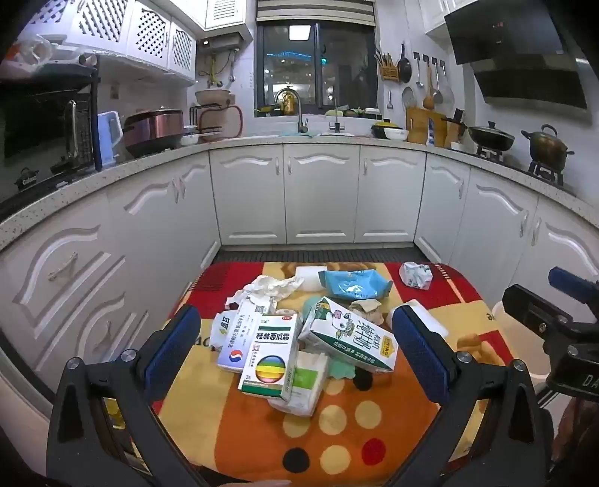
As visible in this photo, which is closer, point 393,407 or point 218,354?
point 393,407

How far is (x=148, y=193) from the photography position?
2.228 feet

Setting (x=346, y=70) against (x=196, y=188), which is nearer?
(x=196, y=188)

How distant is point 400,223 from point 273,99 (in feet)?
4.682

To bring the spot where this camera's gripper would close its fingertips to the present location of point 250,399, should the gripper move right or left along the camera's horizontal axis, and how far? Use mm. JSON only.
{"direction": "left", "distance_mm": 54}

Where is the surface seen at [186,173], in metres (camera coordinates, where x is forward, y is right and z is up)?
(0.984, -0.527, 0.347)

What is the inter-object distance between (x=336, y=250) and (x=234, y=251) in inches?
27.33

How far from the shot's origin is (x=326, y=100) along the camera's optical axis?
169.5 centimetres

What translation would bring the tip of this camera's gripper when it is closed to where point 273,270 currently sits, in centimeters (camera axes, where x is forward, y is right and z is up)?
(34.0, -4.6, -1.6)

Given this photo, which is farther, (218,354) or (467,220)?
(467,220)

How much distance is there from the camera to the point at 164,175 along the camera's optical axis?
0.782m

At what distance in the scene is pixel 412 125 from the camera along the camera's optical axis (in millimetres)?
1350

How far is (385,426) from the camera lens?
181mm

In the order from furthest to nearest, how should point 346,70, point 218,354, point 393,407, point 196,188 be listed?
point 346,70
point 196,188
point 218,354
point 393,407

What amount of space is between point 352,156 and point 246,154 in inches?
24.85

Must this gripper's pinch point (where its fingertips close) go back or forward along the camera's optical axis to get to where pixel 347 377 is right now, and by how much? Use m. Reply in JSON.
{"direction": "forward", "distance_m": 0.108}

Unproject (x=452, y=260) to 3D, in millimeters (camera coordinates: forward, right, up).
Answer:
(1062, 864, -83)

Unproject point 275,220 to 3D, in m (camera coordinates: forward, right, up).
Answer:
(1.473, -0.134, 0.158)

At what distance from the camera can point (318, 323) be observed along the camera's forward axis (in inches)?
9.12

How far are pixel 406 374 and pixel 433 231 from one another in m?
1.280

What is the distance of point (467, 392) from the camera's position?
0.046 meters

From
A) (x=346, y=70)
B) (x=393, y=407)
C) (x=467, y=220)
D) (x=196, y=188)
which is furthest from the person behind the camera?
(x=346, y=70)

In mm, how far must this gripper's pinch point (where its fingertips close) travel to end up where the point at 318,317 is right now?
116

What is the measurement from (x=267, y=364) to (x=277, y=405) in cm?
5.0

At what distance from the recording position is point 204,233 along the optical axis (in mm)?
1246

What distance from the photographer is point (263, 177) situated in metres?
1.332

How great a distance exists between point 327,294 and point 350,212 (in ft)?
3.710
